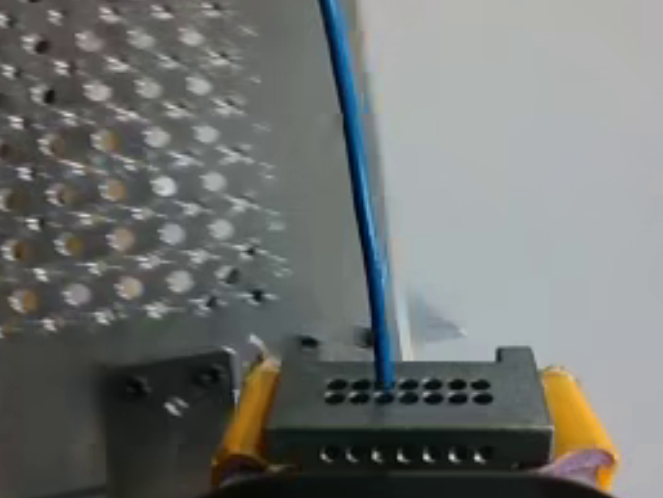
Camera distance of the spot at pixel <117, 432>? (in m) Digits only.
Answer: 0.323
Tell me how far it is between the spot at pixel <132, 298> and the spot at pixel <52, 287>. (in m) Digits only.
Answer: 0.031
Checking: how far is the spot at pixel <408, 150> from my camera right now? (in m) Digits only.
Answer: 0.365
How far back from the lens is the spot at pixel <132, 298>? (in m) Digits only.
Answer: 0.327
